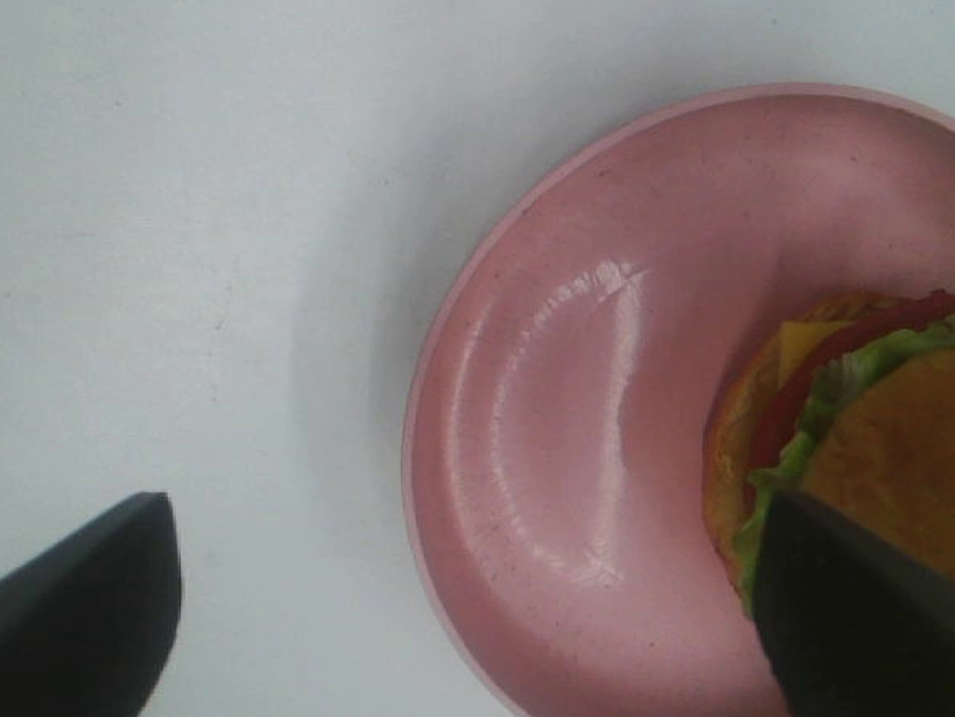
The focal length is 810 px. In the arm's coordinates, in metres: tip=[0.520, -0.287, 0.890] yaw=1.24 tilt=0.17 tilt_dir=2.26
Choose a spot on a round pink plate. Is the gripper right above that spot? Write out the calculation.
Round pink plate: pixel (595, 452)
Going straight down, the gripper lands at: (420, 366)
Offset right in the image ≈ 0.057 m
Offset up in the image ≈ -0.033 m
Image right, in the arm's axes = (cos(yaw), sin(yaw)) = (cos(1.24), sin(1.24)) = (0.325, 0.946)
Image up, in the arm's axes = (-sin(yaw), cos(yaw)) = (-0.946, 0.325)
Move = offset right × image right + offset up × image up = 0.057 × (0.325, 0.946) + (-0.033) × (-0.946, 0.325) = (0.050, 0.043) m
Goal = tip + move = (0.520, -0.287) + (0.050, 0.043) = (0.570, -0.244) m
Distance to move = √(0.050² + 0.043²) = 0.066 m
Lined up (within 0.02 m)? 0.066 ≥ 0.02, so no
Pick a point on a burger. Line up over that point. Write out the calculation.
Burger: pixel (906, 435)
Going straight down, the gripper lands at: (420, 366)
Offset right in the image ≈ 0.106 m
Offset up in the image ≈ -0.003 m
Image right, in the arm's axes = (cos(yaw), sin(yaw)) = (cos(1.24), sin(1.24)) = (0.325, 0.946)
Image up, in the arm's axes = (-sin(yaw), cos(yaw)) = (-0.946, 0.325)
Move = offset right × image right + offset up × image up = 0.106 × (0.325, 0.946) + (-0.003) × (-0.946, 0.325) = (0.037, 0.099) m
Goal = tip + move = (0.520, -0.287) + (0.037, 0.099) = (0.557, -0.188) m
Distance to move = √(0.037² + 0.099²) = 0.106 m
Already lined up (within 0.02 m)? 0.106 ≥ 0.02, so no
